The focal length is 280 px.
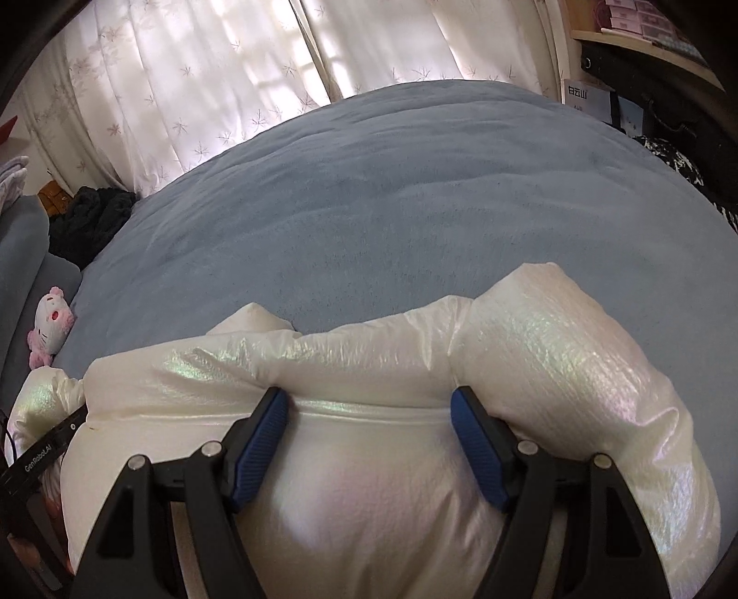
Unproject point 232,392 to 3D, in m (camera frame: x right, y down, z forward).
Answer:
(-0.061, 0.033, 0.112)

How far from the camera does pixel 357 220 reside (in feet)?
0.860

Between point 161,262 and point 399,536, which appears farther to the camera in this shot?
point 161,262

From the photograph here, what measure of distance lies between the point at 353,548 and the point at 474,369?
0.077 metres

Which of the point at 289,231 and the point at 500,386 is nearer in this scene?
the point at 500,386

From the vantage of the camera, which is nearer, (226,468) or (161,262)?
(226,468)

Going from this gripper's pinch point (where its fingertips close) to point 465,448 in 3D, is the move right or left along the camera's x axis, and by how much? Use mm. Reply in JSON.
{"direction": "right", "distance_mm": 33}

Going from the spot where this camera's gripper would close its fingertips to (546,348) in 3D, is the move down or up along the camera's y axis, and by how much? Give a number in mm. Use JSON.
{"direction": "up", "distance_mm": 27}

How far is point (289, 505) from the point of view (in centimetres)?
7.3

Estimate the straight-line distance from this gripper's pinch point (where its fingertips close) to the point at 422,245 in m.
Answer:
0.135

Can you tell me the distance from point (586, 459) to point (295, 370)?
11.2 cm

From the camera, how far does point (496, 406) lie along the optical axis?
91mm

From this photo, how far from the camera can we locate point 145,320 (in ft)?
0.908

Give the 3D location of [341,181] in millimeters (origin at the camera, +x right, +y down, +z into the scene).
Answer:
(-35, -168, 320)

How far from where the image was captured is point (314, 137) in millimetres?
486

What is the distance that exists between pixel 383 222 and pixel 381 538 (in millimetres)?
239

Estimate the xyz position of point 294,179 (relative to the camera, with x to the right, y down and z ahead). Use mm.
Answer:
(-109, -199, 361)

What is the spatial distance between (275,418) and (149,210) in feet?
3.075

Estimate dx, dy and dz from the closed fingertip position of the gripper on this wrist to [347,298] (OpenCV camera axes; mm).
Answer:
(-18, -51, 74)

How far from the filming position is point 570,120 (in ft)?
1.073

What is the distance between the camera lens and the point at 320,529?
2.73 inches

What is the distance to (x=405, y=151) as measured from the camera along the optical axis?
1.093 ft

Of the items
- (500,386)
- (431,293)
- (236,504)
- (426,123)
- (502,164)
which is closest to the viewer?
(236,504)

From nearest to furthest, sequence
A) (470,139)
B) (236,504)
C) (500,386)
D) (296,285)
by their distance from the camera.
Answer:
1. (236,504)
2. (500,386)
3. (296,285)
4. (470,139)

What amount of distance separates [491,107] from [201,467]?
635mm

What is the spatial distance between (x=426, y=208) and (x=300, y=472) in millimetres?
236

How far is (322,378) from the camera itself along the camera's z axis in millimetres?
108
